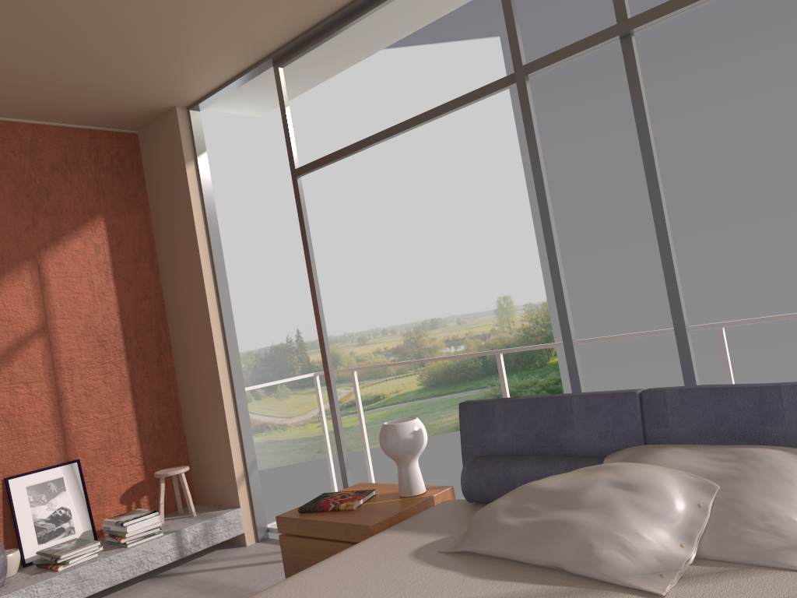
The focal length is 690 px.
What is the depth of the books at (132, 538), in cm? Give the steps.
Opposite edges: (106, 541), (162, 533)
Real size ~ 37.0 cm
Size in the image = sqrt((162 - 106)**2 + (541 - 533)**2) = 57 px
Depth = focal length * real size / size in the image = 690 * 37.0 / 57 = 447.9 cm
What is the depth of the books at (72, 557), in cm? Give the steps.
Opposite edges: (33, 563), (102, 550)
Real size ~ 42.8 cm
Size in the image = sqrt((102 - 33)**2 + (563 - 550)**2) = 70 px
Depth = focal length * real size / size in the image = 690 * 42.8 / 70 = 421.9 cm
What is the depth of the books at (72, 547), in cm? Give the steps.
Opposite edges: (41, 556), (99, 541)
Real size ~ 36.4 cm
Size in the image = sqrt((99 - 41)**2 + (556 - 541)**2) = 60 px
Depth = focal length * real size / size in the image = 690 * 36.4 / 60 = 418.6 cm
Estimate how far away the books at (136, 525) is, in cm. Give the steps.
Opposite edges: (104, 530), (161, 518)
Real size ~ 37.7 cm
Size in the image = sqrt((161 - 104)**2 + (530 - 518)**2) = 58 px
Depth = focal length * real size / size in the image = 690 * 37.7 / 58 = 448.5 cm
